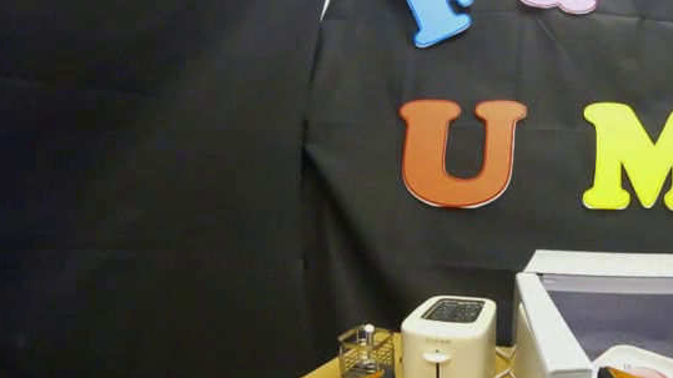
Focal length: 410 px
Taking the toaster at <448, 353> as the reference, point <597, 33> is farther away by 34.8 cm.
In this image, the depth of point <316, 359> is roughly 108.4 cm.
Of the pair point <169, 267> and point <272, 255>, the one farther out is point <272, 255>.
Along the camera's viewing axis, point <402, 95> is 107.6 cm out.
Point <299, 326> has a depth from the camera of 105.4 cm.
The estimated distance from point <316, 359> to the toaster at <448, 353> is 69.8 cm.
